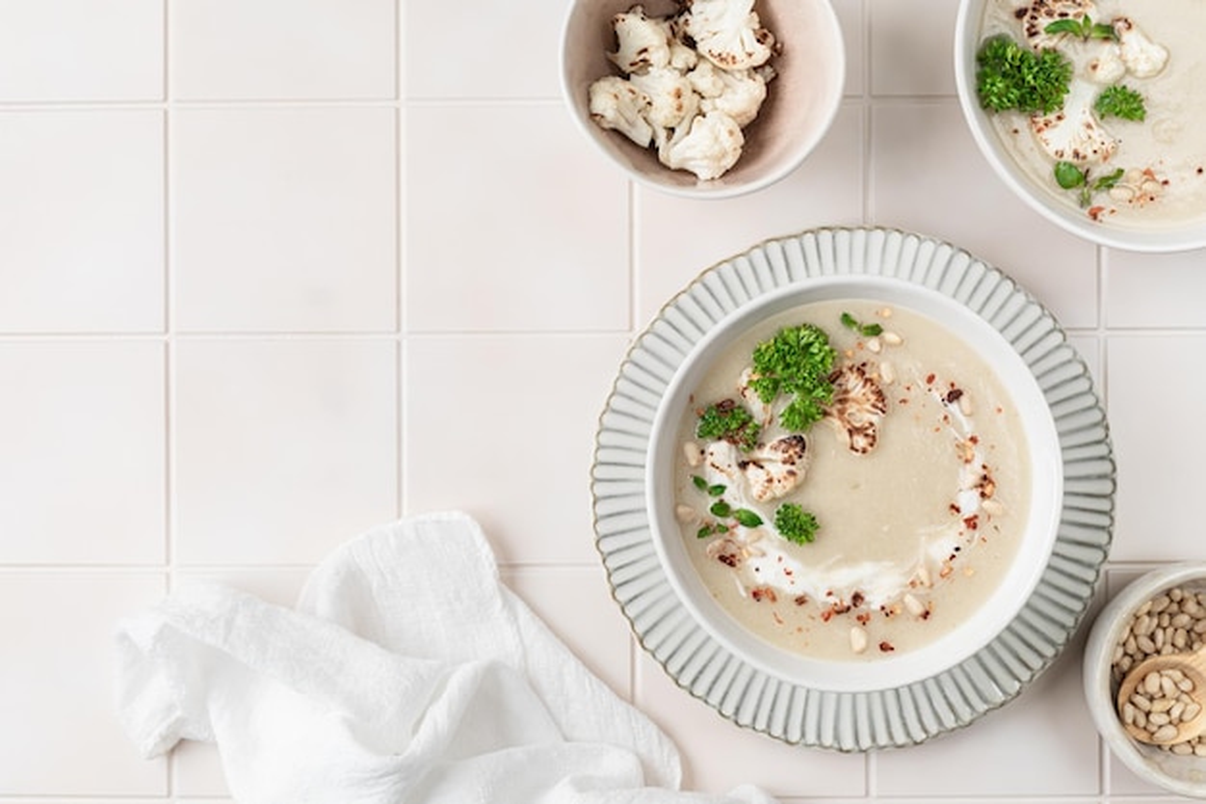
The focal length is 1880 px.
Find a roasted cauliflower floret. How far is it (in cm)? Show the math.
Location: (858, 407)
Edge pixels: (850, 363), (864, 454)
Size in the image = √((864 - 850)² + (454 - 363)²) = 92 px
Actual size ≈ 3.8 cm
Distance from the camera = focal length · actual size / size in the image = 1880 · 3.8 / 92 = 77.7 cm
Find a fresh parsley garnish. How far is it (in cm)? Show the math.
Location: (794, 375)
Edge pixels: (792, 326), (798, 430)
Size in the image = √((798 - 792)² + (430 - 326)²) = 104 px
Actual size ≈ 4.3 cm
Distance from the camera = focal length · actual size / size in the image = 1880 · 4.3 / 104 = 77.7 cm
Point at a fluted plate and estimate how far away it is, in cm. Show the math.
Location: (908, 698)
Edge pixels: (615, 382), (1085, 610)
Size in the image = √((1085 - 615)² + (610 - 382)²) = 522 px
Actual size ≈ 22.3 cm
Distance from the camera = focal length · actual size / size in the image = 1880 · 22.3 / 522 = 80.3 cm
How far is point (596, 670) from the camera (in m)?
0.827
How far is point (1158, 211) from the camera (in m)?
0.792
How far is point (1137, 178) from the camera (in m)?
0.791
